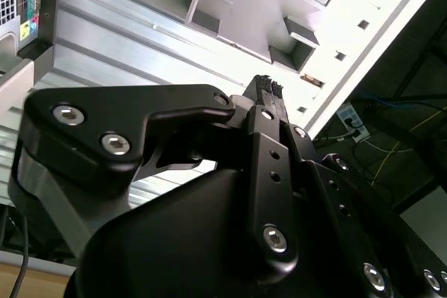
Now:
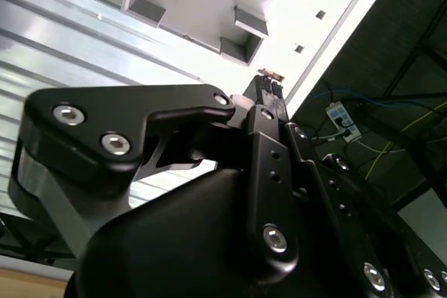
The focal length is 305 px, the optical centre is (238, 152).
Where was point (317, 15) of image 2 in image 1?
[359, 25]
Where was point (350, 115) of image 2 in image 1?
[359, 116]
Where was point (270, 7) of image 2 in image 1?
[319, 18]
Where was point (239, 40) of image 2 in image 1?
[287, 49]
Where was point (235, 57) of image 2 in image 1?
[286, 66]
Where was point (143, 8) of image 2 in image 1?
[202, 19]
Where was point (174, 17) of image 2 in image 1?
[229, 28]
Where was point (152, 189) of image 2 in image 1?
hidden
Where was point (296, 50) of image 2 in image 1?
[337, 57]
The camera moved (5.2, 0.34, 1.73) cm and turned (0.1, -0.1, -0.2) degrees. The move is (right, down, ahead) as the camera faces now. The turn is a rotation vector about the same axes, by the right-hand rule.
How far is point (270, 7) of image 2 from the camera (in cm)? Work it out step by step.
In image 1: (319, 18)
Lens distortion: small
With the camera's turn undone = (319, 18) rotated by (-0.1, 0.1, 0.2) degrees = (320, 19)
Shift in x = 320 - 270 = 50 px
Pixels from centre = 320 - 238 = 82 px
Depth = (focal length * move right - pixels from centre * move ahead) / shift = (305 * 5.2 - 82 * 1.73) / 50 = (1586 - 141.86) / 50 = 1444.14 / 50 = 28.9 cm
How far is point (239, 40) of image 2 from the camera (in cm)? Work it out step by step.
In image 1: (287, 49)
Lens distortion: small
With the camera's turn undone = (287, 49) rotated by (-0.1, 0.1, 0.2) degrees = (288, 50)
Shift in x = 288 - 239 = 49 px
Pixels from centre = 288 - 238 = 50 px
Depth = (focal length * move right - pixels from centre * move ahead) / shift = (305 * 5.2 - 50 * 1.73) / 49 = (1586 - 86.5) / 49 = 1499.5 / 49 = 30.6 cm
